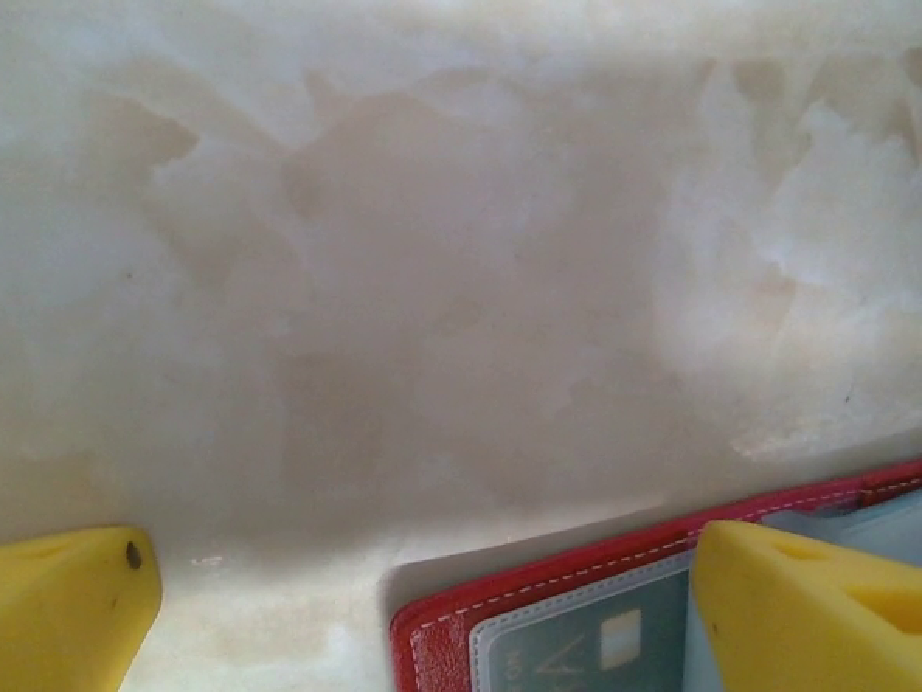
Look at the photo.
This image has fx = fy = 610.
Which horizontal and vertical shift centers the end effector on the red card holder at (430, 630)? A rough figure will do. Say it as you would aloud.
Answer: zero centimetres to the right, two centimetres down
